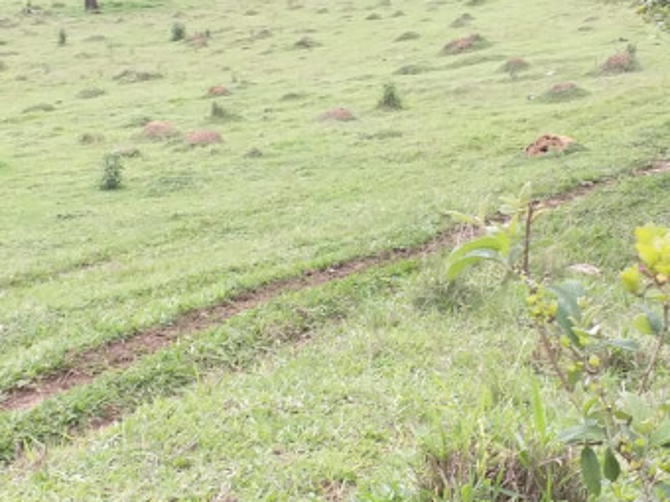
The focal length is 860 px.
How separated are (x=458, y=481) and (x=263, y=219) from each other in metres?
9.36

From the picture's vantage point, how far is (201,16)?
36.8 metres

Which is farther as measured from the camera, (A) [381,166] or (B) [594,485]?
(A) [381,166]

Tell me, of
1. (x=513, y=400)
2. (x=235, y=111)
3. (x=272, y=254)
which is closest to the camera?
(x=513, y=400)

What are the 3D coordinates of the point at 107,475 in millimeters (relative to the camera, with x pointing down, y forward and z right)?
(1295, 5079, -1315)

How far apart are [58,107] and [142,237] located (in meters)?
12.7

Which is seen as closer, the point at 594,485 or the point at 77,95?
the point at 594,485

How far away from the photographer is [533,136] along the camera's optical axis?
1579 centimetres

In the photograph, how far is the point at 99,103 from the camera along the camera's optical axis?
77.6 ft

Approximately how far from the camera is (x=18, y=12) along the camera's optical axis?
3768 centimetres

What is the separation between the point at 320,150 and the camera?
16.9 meters

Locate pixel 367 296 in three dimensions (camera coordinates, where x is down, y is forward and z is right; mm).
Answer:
(454, 8802, 332)

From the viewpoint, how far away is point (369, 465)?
4.75 meters

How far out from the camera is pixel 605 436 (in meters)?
2.09

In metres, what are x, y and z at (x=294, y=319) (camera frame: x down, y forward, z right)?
(0.64, 8.16, -0.38)

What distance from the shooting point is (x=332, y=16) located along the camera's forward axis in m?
34.7

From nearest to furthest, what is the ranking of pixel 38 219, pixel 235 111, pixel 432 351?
pixel 432 351
pixel 38 219
pixel 235 111

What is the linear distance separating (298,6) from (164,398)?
3348 centimetres

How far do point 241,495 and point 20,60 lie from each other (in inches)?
1115

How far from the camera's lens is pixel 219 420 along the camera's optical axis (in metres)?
5.65

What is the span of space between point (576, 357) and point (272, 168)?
1426 cm

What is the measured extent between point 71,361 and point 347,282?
2.94 meters
